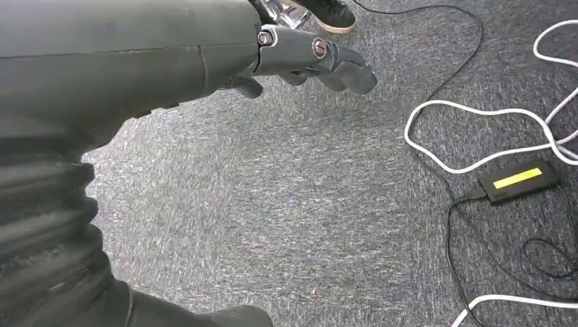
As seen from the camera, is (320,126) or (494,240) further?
(320,126)

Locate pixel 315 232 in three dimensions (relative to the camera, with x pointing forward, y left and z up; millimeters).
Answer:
(617, -44, -143)

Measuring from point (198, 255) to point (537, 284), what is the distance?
67.1 centimetres

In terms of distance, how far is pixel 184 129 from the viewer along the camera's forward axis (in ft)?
3.19

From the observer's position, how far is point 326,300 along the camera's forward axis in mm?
548

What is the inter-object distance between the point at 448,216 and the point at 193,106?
843mm

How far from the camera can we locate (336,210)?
61.4 cm

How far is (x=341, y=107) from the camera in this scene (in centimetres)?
72.3

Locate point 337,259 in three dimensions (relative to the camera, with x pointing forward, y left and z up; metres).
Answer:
(0.570, -0.085, -0.184)

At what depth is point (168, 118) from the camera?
104.0 cm

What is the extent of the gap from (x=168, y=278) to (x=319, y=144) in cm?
51.5

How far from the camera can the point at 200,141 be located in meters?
0.91

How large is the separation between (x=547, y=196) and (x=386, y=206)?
0.819 ft

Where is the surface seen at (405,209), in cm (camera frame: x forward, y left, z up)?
(54.9, -21.1, -8.4)

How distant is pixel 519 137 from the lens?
51.2 cm

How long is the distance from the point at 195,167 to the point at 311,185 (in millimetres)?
391

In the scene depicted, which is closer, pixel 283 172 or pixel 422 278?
pixel 422 278

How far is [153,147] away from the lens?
1005 mm

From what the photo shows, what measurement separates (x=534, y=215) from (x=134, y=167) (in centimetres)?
108.1

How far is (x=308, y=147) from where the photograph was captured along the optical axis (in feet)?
2.35
